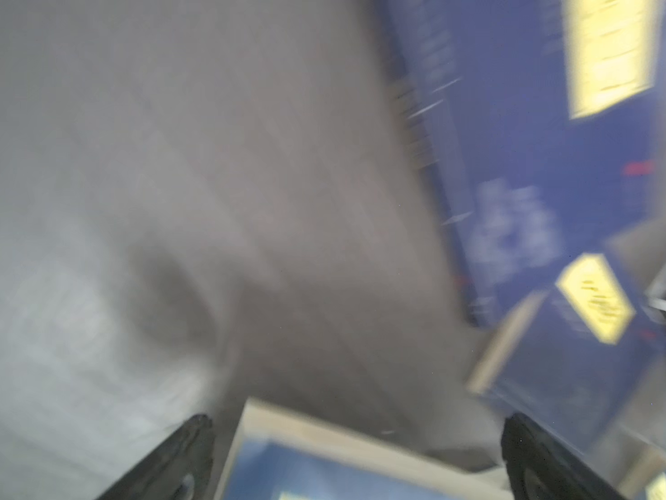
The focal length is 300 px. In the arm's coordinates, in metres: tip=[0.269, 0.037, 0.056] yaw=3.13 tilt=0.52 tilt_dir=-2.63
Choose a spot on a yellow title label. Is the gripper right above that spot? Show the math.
Yellow title label: pixel (587, 283)
Spot straight below the gripper: (305, 361)
Error right in the picture ≈ 0.192 m
Error up in the picture ≈ 0.012 m
Picture right, in the arm's axes = (cos(yaw), sin(yaw)) = (cos(3.13), sin(3.13)) = (-1.000, 0.012)
Picture up, in the arm's axes = (-sin(yaw), cos(yaw)) = (-0.012, -1.000)
Move = error right × picture right + error up × picture up = 0.192 × (-1.000, 0.012) + 0.012 × (-0.012, -1.000) = (-0.192, -0.010) m
Target = tip + move = (0.269, 0.037) + (-0.192, -0.010) = (0.077, 0.027) m
Distance to move = √((-0.192)² + (-0.010)²) = 0.192 m
Lined up (within 0.02 m)? 0.192 ≥ 0.02, so no
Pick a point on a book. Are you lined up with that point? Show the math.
Book: pixel (530, 136)
Spot straight below the gripper: (305, 361)
Error right in the picture ≈ 0.111 m
Error up in the picture ≈ 0.093 m
Picture right, in the arm's axes = (cos(yaw), sin(yaw)) = (cos(3.13), sin(3.13)) = (-1.000, 0.012)
Picture up, in the arm's axes = (-sin(yaw), cos(yaw)) = (-0.012, -1.000)
Move = error right × picture right + error up × picture up = 0.111 × (-1.000, 0.012) + 0.093 × (-0.012, -1.000) = (-0.112, -0.092) m
Target = tip + move = (0.269, 0.037) + (-0.112, -0.092) = (0.157, -0.055) m
Distance to move = √((-0.112)² + (-0.092)²) = 0.145 m
Lined up (within 0.02 m)? 0.145 ≥ 0.02, so no
